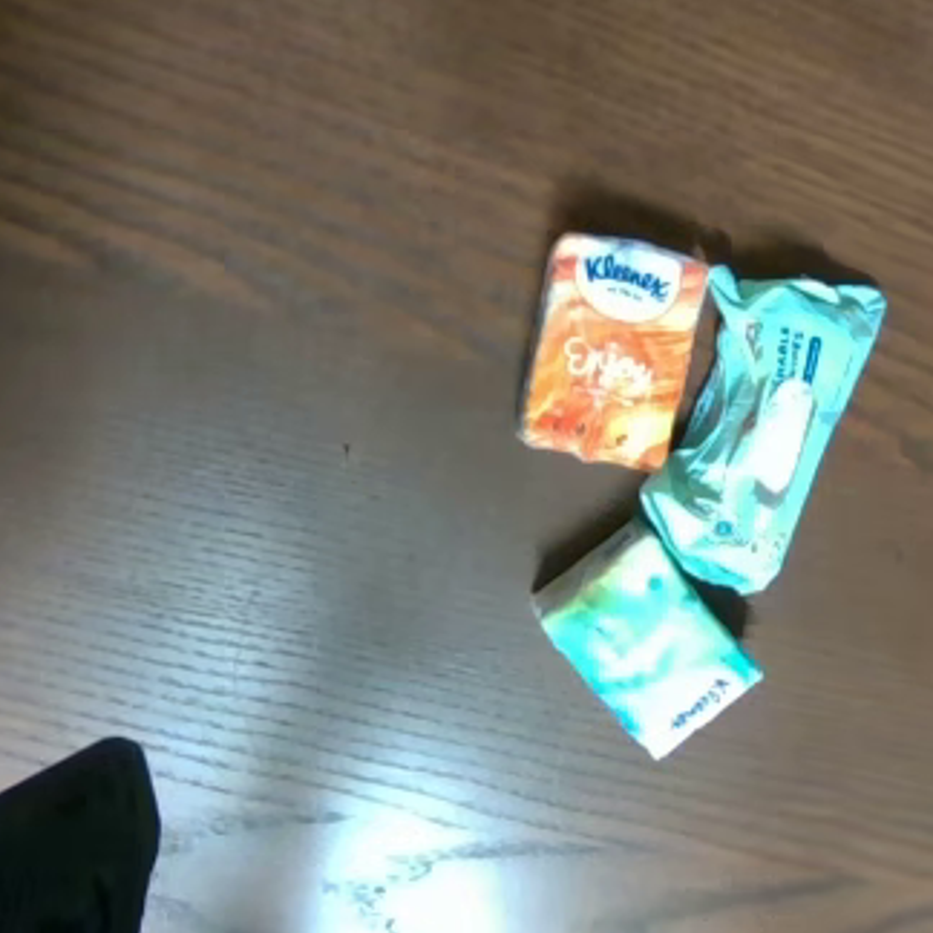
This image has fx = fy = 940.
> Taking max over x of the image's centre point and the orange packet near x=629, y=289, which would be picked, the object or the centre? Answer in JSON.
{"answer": "the object"}
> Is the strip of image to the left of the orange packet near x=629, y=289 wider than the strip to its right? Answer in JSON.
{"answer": "yes"}
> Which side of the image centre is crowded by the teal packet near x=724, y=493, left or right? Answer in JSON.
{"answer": "right"}
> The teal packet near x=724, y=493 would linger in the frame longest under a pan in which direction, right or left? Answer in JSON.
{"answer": "right"}
